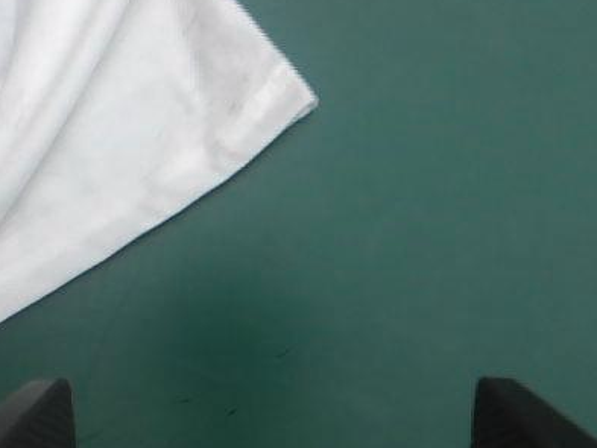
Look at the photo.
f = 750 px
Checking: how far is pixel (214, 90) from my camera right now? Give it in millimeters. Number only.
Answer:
315
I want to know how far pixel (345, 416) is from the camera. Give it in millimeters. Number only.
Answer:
315
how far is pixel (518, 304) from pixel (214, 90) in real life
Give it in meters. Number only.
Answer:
0.159
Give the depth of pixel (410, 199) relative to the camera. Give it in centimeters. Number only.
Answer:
32.7
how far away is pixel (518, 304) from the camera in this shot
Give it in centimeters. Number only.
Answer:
32.9
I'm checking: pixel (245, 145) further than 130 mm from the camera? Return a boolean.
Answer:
True
